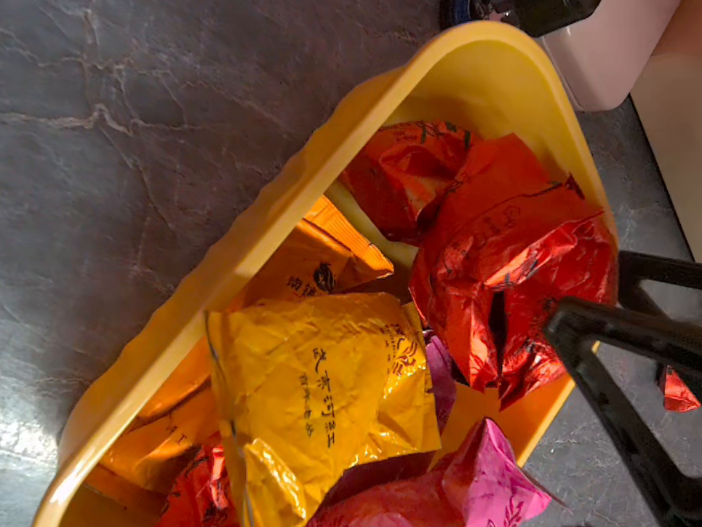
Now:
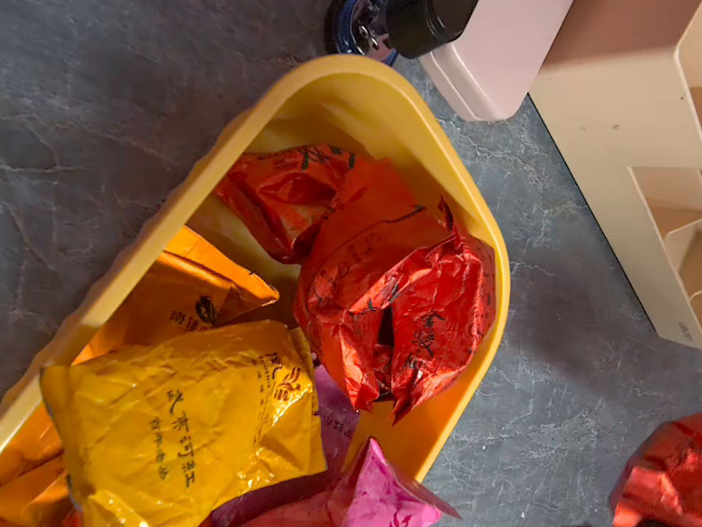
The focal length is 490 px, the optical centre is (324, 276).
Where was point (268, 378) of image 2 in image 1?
[393, 348]
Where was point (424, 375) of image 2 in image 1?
[542, 360]
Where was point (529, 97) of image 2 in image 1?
[630, 90]
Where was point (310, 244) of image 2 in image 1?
[433, 217]
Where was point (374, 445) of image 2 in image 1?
[491, 425]
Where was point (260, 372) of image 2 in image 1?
[387, 341]
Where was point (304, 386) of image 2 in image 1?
[418, 362]
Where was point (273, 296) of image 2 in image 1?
[389, 269]
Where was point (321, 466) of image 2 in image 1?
[436, 444]
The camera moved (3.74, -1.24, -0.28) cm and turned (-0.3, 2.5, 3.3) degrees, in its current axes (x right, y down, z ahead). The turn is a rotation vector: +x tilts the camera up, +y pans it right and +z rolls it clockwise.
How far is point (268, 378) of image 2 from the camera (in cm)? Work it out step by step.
Same point in image 1: (393, 348)
Lens distortion: small
Without the rotation = (393, 348) rotated by (0.3, -2.5, -3.3) degrees = (375, 342)
Disparity in x = 375 − 268 = 107 px
Pixels from centre = 375 − 324 = 51 px
Depth = (focal length × move right − pixels from centre × move ahead) / disparity = (490 × 3.74 − 51 × (-0.28)) / 107 = (1832.6 − (-14.28)) / 107 = 1846.88 / 107 = 17.3 cm
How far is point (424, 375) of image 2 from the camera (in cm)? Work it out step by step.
Same point in image 1: (542, 360)
Lens distortion: small
Without the rotation = (542, 360) rotated by (0.3, -2.5, -3.3) degrees = (521, 344)
Disparity in x = 521 − 424 = 97 px
Pixels from centre = 521 − 324 = 197 px
Depth = (focal length × move right − pixels from centre × move ahead) / disparity = (490 × 3.74 − 197 × (-0.28)) / 97 = (1832.6 − (-55.16)) / 97 = 1887.76 / 97 = 19.5 cm
